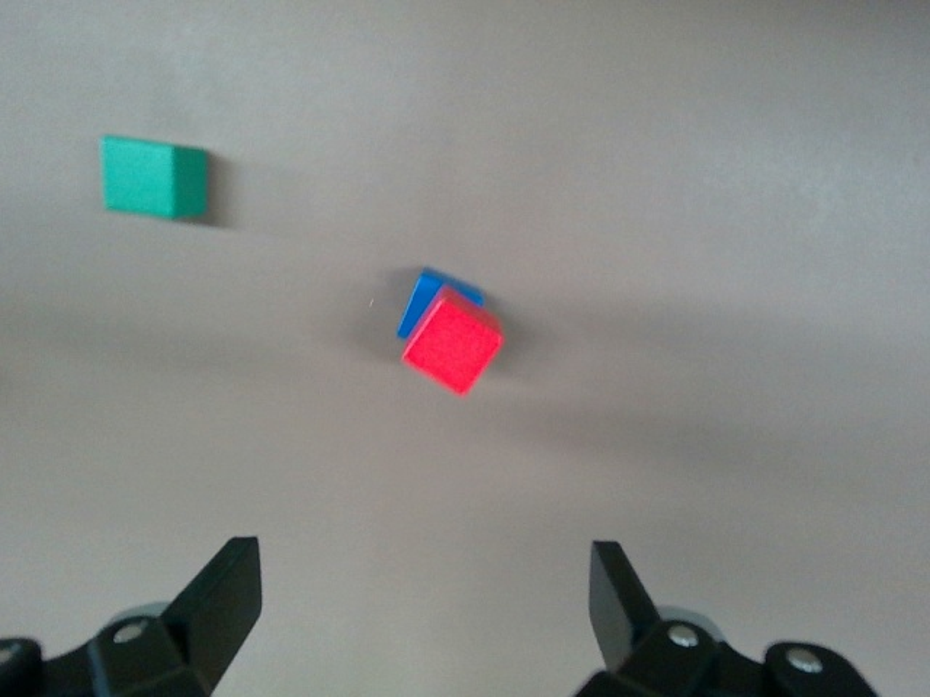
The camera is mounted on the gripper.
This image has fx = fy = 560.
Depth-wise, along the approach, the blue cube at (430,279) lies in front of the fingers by 251 millimeters.
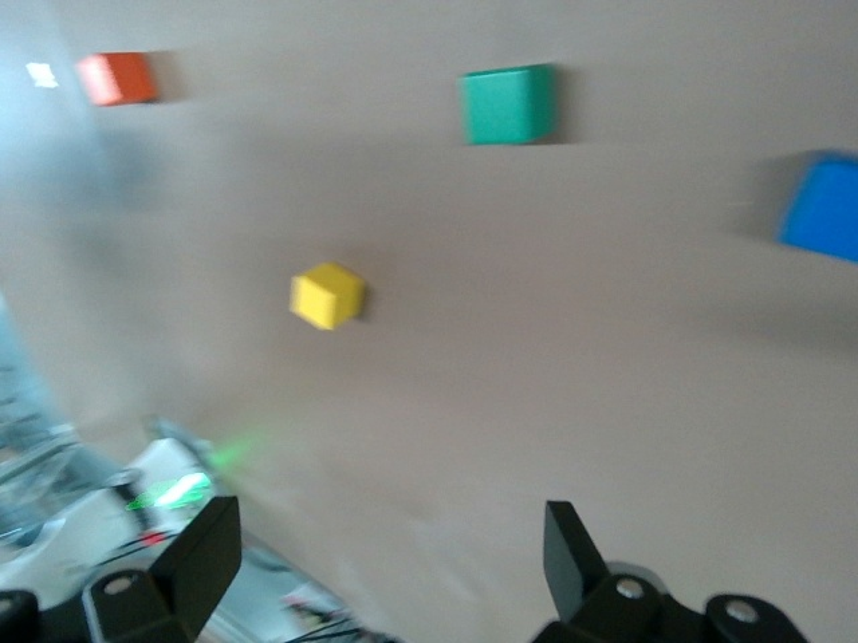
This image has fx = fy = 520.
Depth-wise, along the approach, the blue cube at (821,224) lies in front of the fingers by 138 millimeters.
